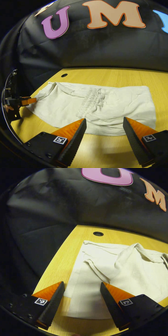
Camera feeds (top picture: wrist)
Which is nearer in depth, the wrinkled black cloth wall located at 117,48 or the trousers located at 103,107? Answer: the trousers
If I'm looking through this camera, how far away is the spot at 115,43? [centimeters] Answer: 38 centimeters
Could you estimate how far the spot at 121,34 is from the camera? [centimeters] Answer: 32 centimeters
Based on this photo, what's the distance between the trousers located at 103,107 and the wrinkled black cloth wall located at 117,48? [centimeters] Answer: 39 centimeters
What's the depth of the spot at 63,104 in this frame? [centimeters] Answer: 35 centimeters
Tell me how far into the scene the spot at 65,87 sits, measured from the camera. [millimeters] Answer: 436 millimeters
